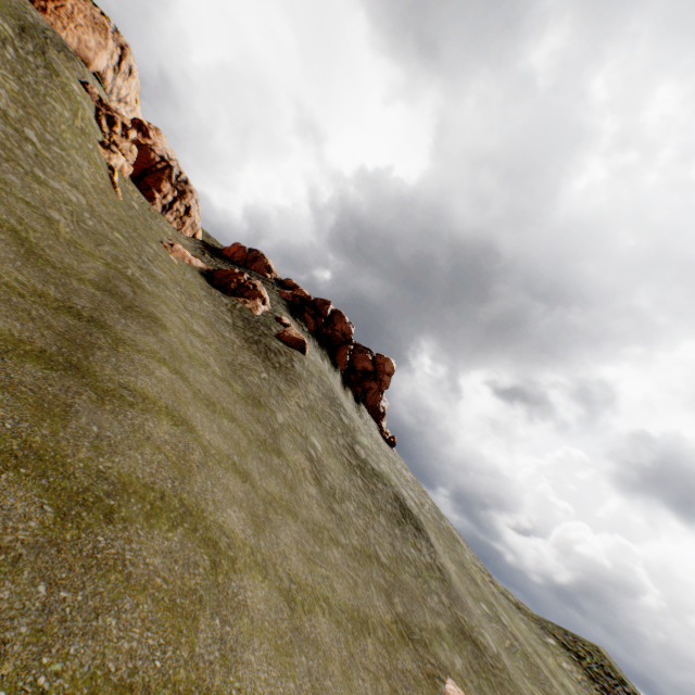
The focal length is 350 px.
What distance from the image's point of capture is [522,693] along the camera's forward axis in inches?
713

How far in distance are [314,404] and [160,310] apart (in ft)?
41.4

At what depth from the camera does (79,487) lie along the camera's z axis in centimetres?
580

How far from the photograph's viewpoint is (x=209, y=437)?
10.8 metres

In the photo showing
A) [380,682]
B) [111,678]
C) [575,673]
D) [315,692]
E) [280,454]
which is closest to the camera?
[111,678]

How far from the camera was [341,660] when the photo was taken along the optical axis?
9.34 m

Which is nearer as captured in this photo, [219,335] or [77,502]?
[77,502]

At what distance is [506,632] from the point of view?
24469mm

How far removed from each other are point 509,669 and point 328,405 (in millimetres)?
18560

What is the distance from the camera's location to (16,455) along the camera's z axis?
5375 millimetres

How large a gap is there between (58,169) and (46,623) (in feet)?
71.7

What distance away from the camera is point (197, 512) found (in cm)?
762

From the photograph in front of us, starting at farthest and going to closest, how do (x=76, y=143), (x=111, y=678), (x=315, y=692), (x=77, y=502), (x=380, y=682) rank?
1. (x=76, y=143)
2. (x=380, y=682)
3. (x=315, y=692)
4. (x=77, y=502)
5. (x=111, y=678)

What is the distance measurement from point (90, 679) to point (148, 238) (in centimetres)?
2641

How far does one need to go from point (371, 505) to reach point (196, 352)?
13.7 meters

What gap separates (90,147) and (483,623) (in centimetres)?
4023

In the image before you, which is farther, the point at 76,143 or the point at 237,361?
the point at 76,143

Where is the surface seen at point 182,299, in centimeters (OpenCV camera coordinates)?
(-984, -289, 2078)

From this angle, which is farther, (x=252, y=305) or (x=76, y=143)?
(x=252, y=305)

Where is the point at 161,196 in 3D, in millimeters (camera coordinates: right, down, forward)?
(-19126, -15558, 35688)

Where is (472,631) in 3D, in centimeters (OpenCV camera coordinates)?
(676, 1530, 1872)

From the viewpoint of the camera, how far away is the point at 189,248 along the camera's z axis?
35562 mm

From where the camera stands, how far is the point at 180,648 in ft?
17.5
